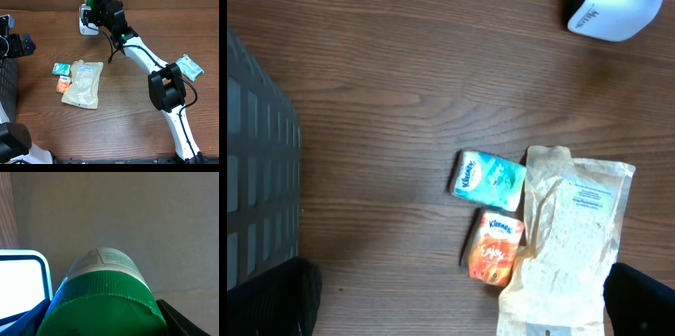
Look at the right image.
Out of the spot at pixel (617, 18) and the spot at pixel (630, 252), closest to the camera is the spot at pixel (617, 18).
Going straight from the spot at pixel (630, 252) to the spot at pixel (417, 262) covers 28.0 cm.
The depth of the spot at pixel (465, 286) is 35.3 cm.
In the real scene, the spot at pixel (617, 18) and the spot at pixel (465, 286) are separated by 35.4 cm, point to point.
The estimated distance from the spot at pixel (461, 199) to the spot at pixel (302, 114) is 19.5 cm.
